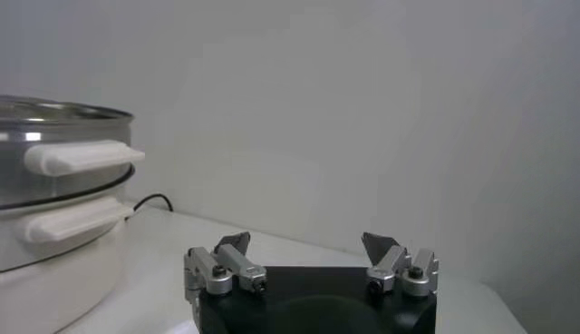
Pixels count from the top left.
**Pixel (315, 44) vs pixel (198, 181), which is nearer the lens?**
pixel (315, 44)

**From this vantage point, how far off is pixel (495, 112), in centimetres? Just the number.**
47.6

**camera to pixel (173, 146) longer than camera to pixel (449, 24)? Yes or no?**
yes

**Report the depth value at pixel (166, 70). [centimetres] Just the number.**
61.1

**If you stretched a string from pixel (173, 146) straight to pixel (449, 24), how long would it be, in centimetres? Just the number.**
55.4

